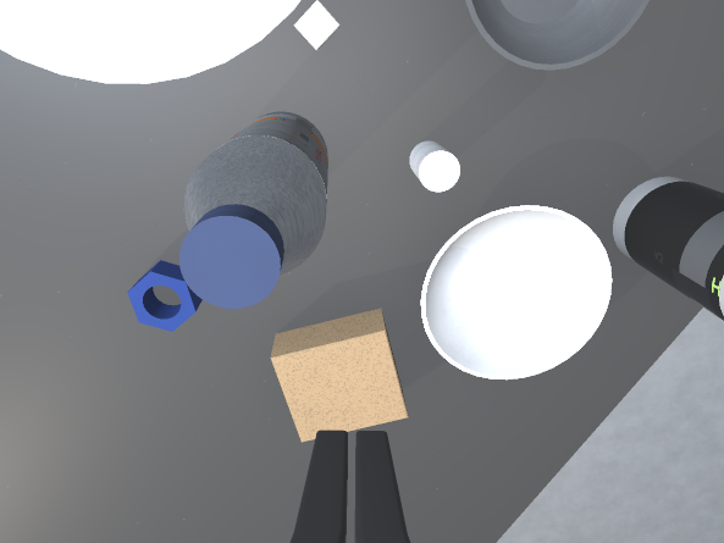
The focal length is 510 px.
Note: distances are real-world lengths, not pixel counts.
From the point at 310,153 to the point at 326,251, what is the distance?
125 millimetres

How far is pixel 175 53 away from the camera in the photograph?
0.914 feet

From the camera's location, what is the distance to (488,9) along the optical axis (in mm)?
283

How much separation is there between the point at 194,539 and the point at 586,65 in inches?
18.46

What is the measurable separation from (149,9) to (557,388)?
37.5 cm

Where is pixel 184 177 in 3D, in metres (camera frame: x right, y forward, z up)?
(-0.112, 0.320, 0.059)

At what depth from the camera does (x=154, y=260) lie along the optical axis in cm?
34.0

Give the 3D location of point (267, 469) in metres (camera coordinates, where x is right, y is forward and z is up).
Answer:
(-0.076, 0.413, -0.159)

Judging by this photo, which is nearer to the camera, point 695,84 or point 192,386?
point 695,84

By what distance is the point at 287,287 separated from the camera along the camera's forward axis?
1.158 ft

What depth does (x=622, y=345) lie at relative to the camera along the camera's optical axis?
1.267 ft

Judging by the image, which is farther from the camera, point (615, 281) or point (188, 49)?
point (615, 281)

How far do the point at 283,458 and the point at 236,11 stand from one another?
0.32m

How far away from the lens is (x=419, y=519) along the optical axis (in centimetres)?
44.3

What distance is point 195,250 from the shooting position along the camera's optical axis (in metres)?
0.15

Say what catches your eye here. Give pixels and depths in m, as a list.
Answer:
- block [316, 25]: 0.279 m
- box [340, 375]: 0.343 m
- cylinder [435, 166]: 0.288 m
- nut [158, 309]: 0.343 m
- bottle [243, 236]: 0.149 m
- bowl [515, 292]: 0.360 m

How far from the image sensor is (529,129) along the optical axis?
0.32 meters
